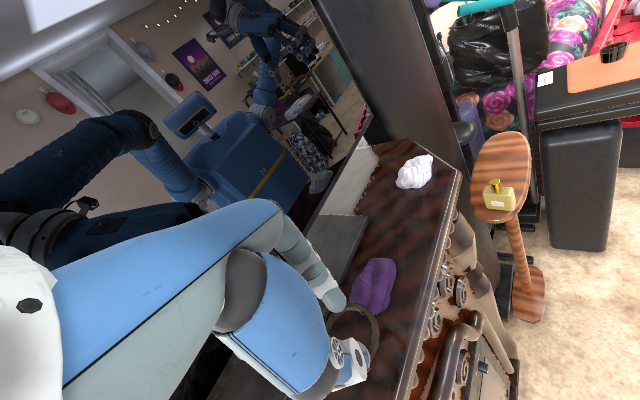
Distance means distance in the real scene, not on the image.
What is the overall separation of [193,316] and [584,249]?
166.0 cm

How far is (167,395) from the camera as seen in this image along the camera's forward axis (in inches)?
2.87

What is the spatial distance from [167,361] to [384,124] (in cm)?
58.3

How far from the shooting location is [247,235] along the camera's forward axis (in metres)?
0.130

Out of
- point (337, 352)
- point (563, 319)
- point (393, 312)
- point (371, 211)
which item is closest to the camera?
point (337, 352)

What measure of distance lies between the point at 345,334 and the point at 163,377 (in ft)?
0.885

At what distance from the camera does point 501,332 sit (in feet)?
2.699

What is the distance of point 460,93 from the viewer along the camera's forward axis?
1220 millimetres

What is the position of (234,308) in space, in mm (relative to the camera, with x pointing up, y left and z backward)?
(-46, 37, -101)

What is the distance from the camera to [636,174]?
1.211 meters

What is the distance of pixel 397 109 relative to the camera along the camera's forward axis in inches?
22.41

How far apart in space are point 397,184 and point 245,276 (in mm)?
358

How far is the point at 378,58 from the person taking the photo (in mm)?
508

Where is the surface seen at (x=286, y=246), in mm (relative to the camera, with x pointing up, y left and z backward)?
(-42, 31, -214)

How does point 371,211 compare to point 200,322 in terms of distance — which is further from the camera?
point 371,211

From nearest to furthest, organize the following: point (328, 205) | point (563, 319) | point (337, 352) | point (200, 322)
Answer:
1. point (200, 322)
2. point (337, 352)
3. point (328, 205)
4. point (563, 319)

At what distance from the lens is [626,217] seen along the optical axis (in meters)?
1.127

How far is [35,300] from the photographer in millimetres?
54

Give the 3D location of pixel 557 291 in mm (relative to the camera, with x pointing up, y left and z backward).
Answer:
(-429, -1113, -1100)

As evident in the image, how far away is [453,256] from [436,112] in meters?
0.400

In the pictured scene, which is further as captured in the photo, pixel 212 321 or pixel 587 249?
pixel 587 249

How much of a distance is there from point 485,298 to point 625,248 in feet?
3.345
